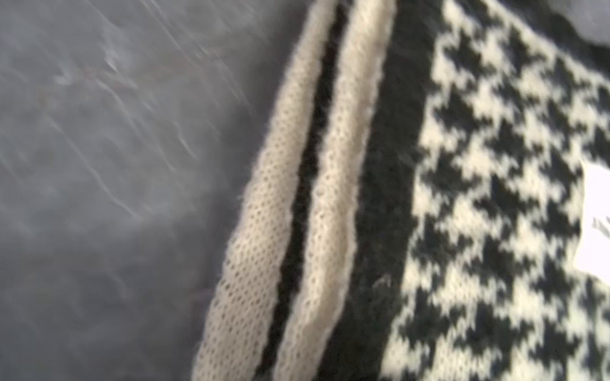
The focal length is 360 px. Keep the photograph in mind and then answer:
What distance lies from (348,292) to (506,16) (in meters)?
0.11

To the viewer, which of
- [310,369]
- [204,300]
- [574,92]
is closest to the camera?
[310,369]

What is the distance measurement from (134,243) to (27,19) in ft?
0.20

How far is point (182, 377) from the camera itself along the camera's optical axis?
103 millimetres

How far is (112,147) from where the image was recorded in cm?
10.6

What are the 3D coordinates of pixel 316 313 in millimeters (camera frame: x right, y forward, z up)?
(3, 91, -30)

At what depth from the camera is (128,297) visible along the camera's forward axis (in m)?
0.10

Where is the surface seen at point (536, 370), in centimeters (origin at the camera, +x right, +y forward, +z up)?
(8.3, 11.9, -6.0)

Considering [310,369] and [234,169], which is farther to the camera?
[234,169]

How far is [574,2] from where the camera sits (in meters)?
0.23

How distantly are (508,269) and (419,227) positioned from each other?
0.136 feet

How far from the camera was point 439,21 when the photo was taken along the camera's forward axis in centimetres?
11.3

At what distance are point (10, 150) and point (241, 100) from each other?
0.06 meters

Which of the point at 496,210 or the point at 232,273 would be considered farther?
the point at 496,210

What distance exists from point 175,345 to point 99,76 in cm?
7.5

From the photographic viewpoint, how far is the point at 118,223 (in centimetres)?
10.3

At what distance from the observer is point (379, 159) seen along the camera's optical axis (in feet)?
0.35

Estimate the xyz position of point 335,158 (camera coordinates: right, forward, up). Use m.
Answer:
(0.009, 0.106, 0.009)

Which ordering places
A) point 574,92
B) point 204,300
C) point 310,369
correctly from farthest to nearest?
point 574,92
point 204,300
point 310,369

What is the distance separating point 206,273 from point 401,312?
0.06 meters

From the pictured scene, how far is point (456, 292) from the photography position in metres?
0.11

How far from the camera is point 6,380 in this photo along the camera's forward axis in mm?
88
